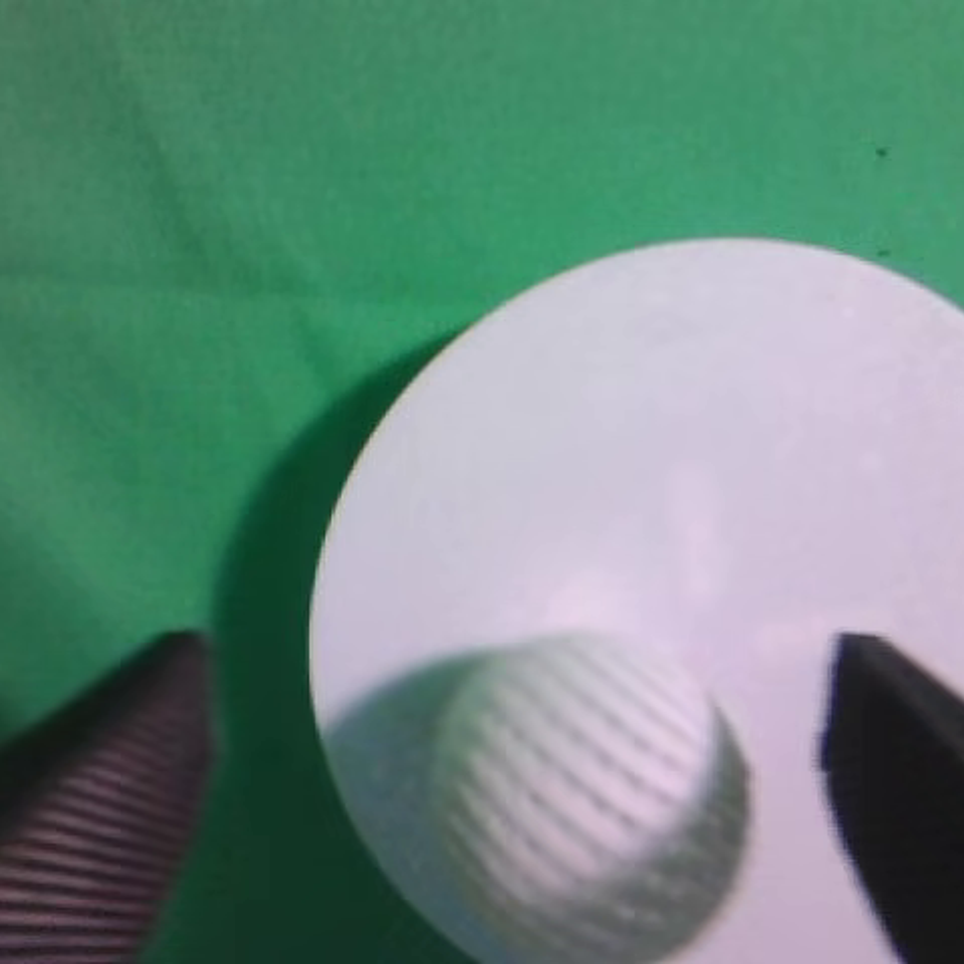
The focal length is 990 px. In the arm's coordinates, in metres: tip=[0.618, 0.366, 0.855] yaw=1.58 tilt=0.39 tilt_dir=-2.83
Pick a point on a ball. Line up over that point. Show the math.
Ball: at (591, 794)
Going straight down, the gripper lands at: (525, 709)
Offset right in the image ≈ 0.008 m
Offset up in the image ≈ -0.004 m
Image right, in the arm's axes = (cos(yaw), sin(yaw)) = (cos(1.58), sin(1.58)) = (-0.009, 1.000)
Image up, in the arm's axes = (-sin(yaw), cos(yaw)) = (-1.000, -0.009)
Move = offset right · image right + offset up · image up = 0.008 · (-0.009, 1.000) + (-0.004) · (-1.000, -0.009) = (0.004, 0.008) m
New position = tip + move = (0.618, 0.366) + (0.004, 0.008) = (0.622, 0.374) m
Distance to move = √(0.004² + 0.008²) = 0.009 m
Already lined up (within 0.02 m)? 0.009 < 0.02, so yes
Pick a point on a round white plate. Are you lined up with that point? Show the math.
Round white plate: at (808, 462)
Going straight down, the gripper lands at: (525, 709)
Offset right in the image ≈ 0.039 m
Offset up in the image ≈ 0.030 m
Image right, in the arm's axes = (cos(yaw), sin(yaw)) = (cos(1.58), sin(1.58)) = (-0.009, 1.000)
Image up, in the arm's axes = (-sin(yaw), cos(yaw)) = (-1.000, -0.009)
Move = offset right · image right + offset up · image up = 0.039 · (-0.009, 1.000) + 0.030 · (-1.000, -0.009) = (-0.030, 0.039) m
New position = tip + move = (0.618, 0.366) + (-0.030, 0.039) = (0.588, 0.405) m
Distance to move = √((-0.030)² + 0.039²) = 0.049 m
Lined up (within 0.02 m)? 0.049 ≥ 0.02, so no
